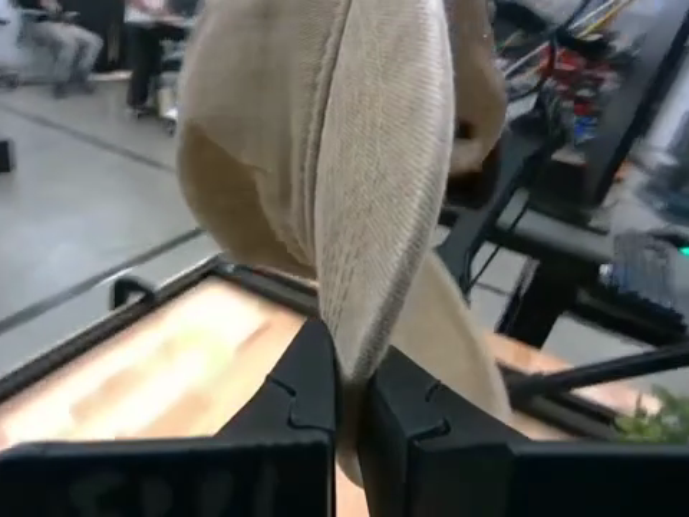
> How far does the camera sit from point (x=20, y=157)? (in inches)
~123.3 inches.
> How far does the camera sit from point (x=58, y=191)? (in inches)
~111.2 inches.
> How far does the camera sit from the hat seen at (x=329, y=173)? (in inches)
~4.2 inches.
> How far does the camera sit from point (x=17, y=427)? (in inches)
~17.7 inches.
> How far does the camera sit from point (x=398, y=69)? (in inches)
~3.4 inches.
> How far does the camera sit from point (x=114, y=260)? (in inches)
~91.7 inches.
